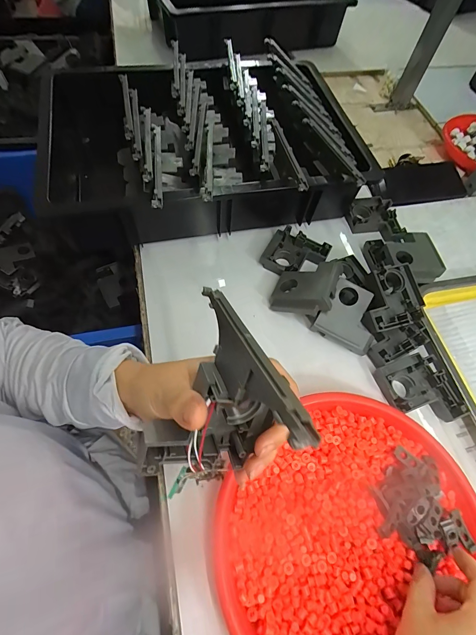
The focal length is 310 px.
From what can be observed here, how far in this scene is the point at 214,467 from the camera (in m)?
0.212

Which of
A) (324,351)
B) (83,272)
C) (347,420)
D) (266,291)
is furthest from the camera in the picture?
(83,272)

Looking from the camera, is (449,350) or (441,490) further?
(449,350)

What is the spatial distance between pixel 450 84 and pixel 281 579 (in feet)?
3.836

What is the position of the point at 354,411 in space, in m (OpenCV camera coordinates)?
(0.131, 0.105, 0.349)

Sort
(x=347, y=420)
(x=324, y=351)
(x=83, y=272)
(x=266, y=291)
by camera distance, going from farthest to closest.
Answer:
(x=83, y=272), (x=266, y=291), (x=324, y=351), (x=347, y=420)

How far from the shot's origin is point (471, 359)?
0.405 meters

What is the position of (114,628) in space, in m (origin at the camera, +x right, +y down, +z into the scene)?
(-0.091, 0.228, 0.228)

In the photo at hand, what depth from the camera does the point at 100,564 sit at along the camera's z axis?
235 mm

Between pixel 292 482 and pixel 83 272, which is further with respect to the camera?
pixel 83 272

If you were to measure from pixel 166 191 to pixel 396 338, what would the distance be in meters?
0.355

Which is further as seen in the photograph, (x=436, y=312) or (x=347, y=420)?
(x=436, y=312)

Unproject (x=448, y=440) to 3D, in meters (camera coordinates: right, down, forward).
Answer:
(0.244, 0.142, 0.361)

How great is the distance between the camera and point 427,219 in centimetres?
52.7

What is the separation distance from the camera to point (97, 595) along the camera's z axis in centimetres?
21.8

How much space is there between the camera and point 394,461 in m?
0.320

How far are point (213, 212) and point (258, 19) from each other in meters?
0.557

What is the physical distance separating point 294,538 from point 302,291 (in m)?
0.261

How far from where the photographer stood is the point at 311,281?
0.399m

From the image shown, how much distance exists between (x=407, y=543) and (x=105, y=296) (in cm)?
70.6

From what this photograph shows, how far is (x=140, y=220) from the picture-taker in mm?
419

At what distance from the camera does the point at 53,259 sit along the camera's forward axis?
0.762 m

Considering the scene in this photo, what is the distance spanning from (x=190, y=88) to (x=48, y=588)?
0.555m
